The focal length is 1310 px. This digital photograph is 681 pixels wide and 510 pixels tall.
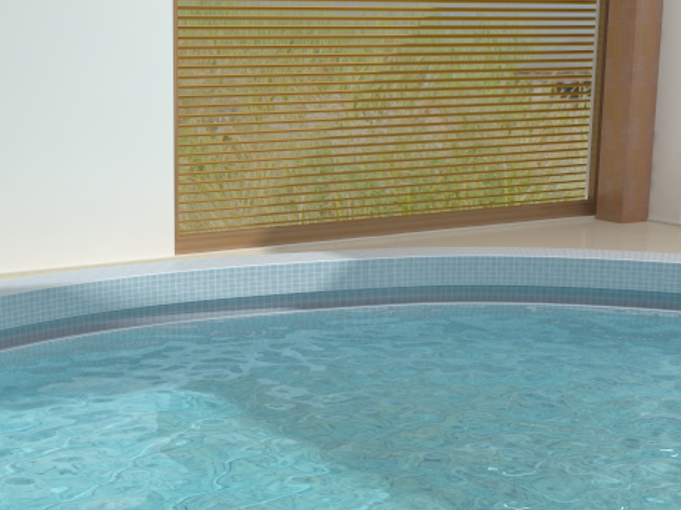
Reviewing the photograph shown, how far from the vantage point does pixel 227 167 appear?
16713mm

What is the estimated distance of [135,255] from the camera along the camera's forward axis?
29.3ft

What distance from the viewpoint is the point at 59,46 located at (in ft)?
27.5

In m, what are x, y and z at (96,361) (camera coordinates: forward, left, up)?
(7.31, 1.37, -0.60)

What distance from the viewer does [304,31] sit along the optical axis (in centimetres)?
1633

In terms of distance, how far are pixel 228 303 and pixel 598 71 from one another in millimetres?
4472

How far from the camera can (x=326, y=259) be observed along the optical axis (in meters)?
8.76

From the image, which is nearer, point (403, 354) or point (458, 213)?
point (403, 354)

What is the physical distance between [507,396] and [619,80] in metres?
4.94

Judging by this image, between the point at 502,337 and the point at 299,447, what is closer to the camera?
the point at 299,447

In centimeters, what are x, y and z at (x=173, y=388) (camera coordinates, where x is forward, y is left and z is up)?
(681, 87, -70)

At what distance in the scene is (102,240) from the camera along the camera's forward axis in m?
8.76

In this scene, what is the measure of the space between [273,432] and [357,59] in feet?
35.2

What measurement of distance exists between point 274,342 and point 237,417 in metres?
1.57

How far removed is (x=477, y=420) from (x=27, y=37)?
391cm

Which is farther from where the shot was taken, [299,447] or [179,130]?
[179,130]

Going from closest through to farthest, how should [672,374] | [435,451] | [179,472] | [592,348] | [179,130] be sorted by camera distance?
[179,472]
[435,451]
[672,374]
[592,348]
[179,130]

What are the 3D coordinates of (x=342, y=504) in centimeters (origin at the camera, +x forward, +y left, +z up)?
(519, -1, -99)

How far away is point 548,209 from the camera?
11283 mm

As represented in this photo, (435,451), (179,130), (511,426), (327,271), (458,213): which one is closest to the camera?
(435,451)

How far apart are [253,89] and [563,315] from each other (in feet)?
27.9

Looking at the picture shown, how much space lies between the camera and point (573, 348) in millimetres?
7879

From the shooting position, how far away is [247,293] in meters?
8.52
